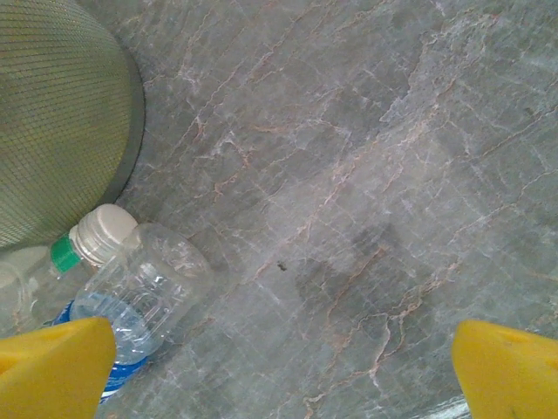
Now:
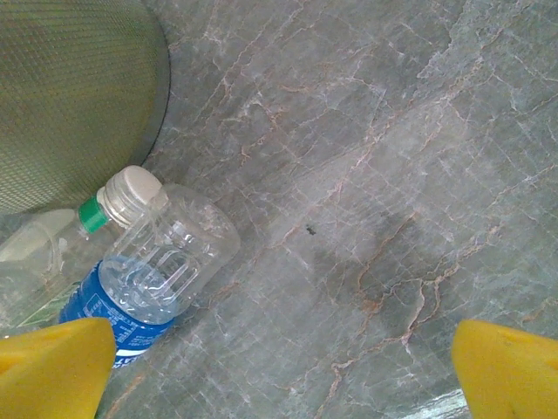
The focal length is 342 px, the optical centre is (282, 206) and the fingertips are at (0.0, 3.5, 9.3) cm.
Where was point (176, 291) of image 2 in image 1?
[150, 330]
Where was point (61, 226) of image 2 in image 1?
[31, 265]
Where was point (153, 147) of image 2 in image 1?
[128, 183]
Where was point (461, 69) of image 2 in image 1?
[420, 114]
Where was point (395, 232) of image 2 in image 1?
[361, 269]
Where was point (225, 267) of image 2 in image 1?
[198, 304]
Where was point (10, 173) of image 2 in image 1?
out of view
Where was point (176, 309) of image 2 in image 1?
[149, 348]
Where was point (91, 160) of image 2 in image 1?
[63, 199]
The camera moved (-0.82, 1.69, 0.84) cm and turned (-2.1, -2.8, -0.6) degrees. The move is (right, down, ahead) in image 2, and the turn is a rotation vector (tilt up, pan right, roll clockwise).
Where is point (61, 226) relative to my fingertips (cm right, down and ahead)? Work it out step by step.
Match in image 1: (31, 265)
Lens distortion: small
With the camera's turn undone = (31, 265) rotated by (2.1, 2.8, 0.6) degrees = (57, 248)
Shift in y = 248 - 226 = 22 px
Pixels from centre = 248 - 206 = 42 px
Depth = (focal length * move down - pixels from centre * move ahead) / shift = (342 * 1.69 - 42 * 0.84) / 22 = (577.98 - 35.28) / 22 = 542.7 / 22 = 24.7 cm
Right of the camera ≈ -16.2 cm
Down from the camera ≈ 1.4 cm
Offset = (right, down, depth) - fingertips = (-16.2, 1.4, 24.7) - (0.0, 3.5, 9.3) = (-16.2, -2.1, 15.4) cm
Would the fingertips close on that exact spot? no
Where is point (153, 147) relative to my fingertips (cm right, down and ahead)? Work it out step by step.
Match in image 1: (128, 183)
Lens distortion: small
With the camera's turn undone = (128, 183) rotated by (2.1, 2.8, 0.6) degrees = (148, 169)
Shift in y = 169 - 147 = 22 px
Pixels from centre = 169 - 206 = -37 px
Depth = (focal length * move down - pixels from centre * move ahead) / shift = (342 * 1.69 - (-37) * 0.84) / 22 = (577.98 - (-31.08)) / 22 = 609.06 / 22 = 27.7 cm
Right of the camera = (x - centre x) * depth / focal length = (153 - 282) * 27.7 / 342 = -10.4 cm
Down from the camera = (y - centre y) * depth / focal length = (147 - 206) * 27.7 / 342 = -4.8 cm
Offset = (right, down, depth) - fingertips = (-10.4, -4.8, 27.7) - (0.0, 3.5, 9.3) = (-10.4, -8.3, 18.4) cm
Would the fingertips close on that exact spot? no
